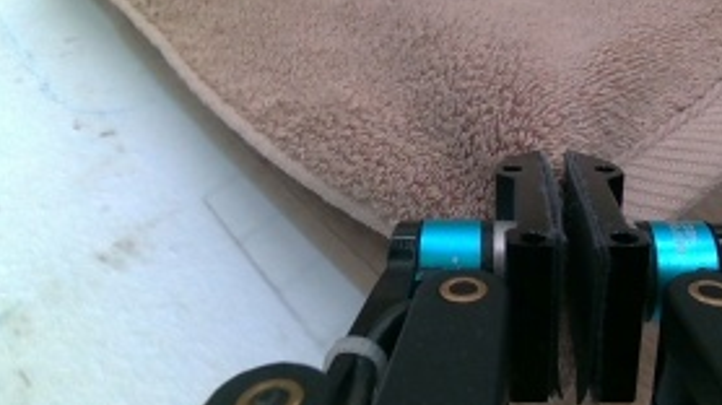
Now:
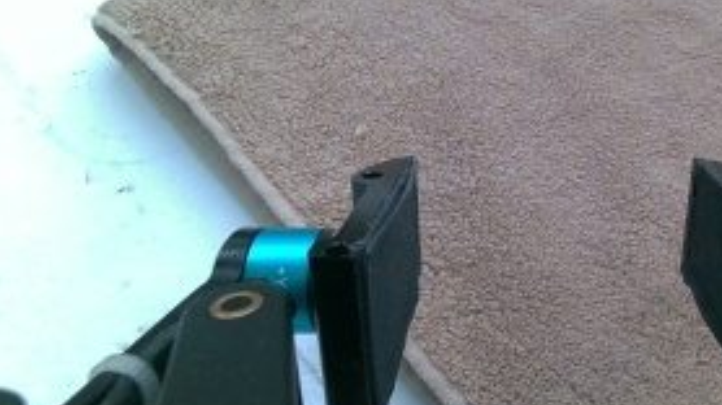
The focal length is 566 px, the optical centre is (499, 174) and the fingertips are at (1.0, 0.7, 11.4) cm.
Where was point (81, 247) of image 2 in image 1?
[70, 181]
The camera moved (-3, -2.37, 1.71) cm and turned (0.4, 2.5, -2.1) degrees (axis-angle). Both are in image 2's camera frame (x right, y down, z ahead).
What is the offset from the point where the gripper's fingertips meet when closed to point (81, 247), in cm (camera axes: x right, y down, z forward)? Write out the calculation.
Same point in image 1: (70, 181)
Lens distortion: small
With the camera's turn undone = (70, 181) rotated by (-0.4, -2.5, 2.1) degrees = (30, 169)
Disparity in y = 169 - 247 = -78 px
Pixels from centre = 169 - 174 = -5 px
Depth = (focal length * move down - pixels from centre * move ahead) / disparity = (566 * (-2.37) - (-5) * 1.71) / (-78) = (-1341.42 - (-8.55)) / (-78) = -1332.87 / (-78) = 17.1 cm
Right of the camera ≈ -12.8 cm
Down from the camera ≈ 2.3 cm
From the fingertips = (right, down, depth) - fingertips = (-12.8, 2.3, 17.1) - (1.0, 0.7, 11.4) = (-13.8, 1.6, 5.7) cm
Is that point where the fingertips would close? no
